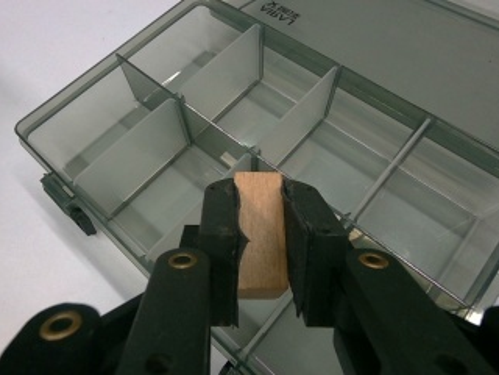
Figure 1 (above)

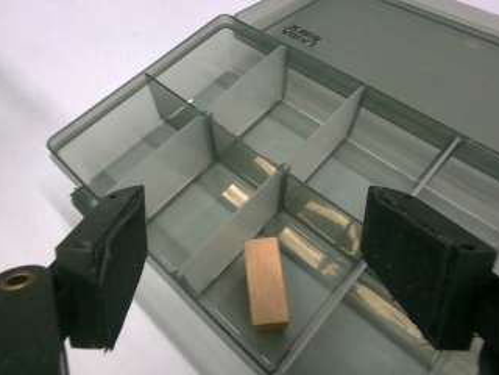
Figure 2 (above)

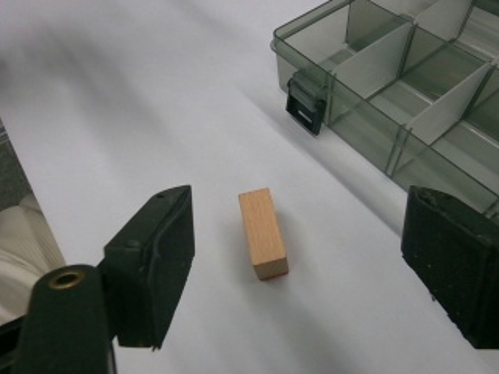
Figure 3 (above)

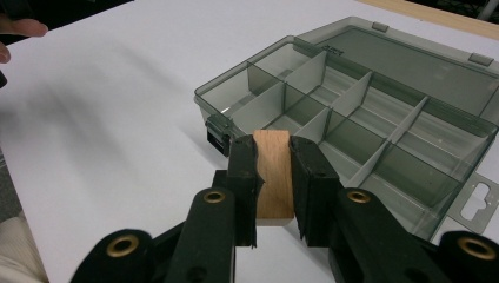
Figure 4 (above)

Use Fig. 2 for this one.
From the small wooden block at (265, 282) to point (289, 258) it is 3.2 cm.
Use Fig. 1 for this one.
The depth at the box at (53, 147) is 17.4 cm.
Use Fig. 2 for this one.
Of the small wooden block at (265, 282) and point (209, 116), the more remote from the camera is point (209, 116).
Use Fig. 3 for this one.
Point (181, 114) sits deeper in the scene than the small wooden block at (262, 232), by 7.8 cm.
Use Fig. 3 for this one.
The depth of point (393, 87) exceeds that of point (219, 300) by 5.4 cm.
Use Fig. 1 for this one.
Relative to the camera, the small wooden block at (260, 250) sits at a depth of 9.0 cm.
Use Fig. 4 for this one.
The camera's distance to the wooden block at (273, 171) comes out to 9.1 cm.
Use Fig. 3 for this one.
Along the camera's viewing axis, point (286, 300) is 15.5 cm out.
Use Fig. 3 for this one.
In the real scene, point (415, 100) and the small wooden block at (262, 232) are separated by 13.6 cm, point to point.
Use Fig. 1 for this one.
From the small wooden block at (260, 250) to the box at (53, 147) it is 14.1 cm.
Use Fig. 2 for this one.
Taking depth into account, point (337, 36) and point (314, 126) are 8.2 cm apart.
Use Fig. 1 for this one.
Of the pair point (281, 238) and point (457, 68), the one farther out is point (457, 68).
